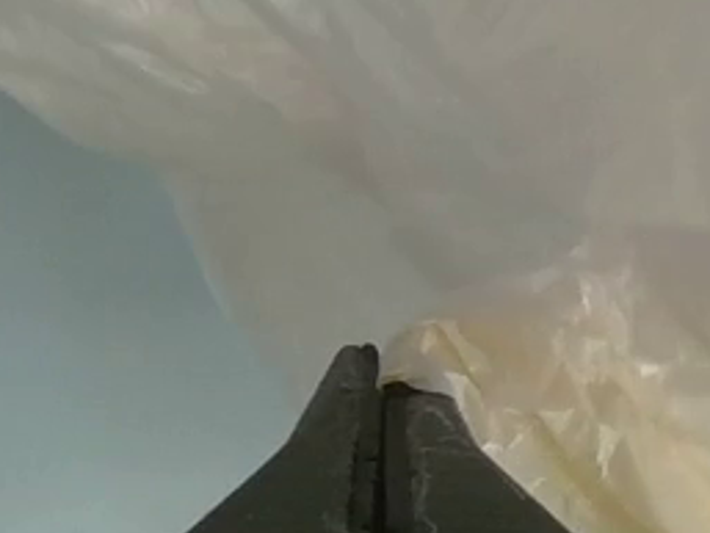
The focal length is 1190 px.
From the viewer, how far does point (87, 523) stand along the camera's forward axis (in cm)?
49.5

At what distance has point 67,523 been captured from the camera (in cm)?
48.8

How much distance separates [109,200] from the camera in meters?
0.555

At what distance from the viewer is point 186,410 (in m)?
0.549

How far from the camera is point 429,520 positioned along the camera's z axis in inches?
3.62

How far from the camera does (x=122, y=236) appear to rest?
55.3 cm

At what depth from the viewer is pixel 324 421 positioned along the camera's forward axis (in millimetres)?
120

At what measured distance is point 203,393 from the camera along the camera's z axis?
1.835ft

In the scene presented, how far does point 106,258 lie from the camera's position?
544mm
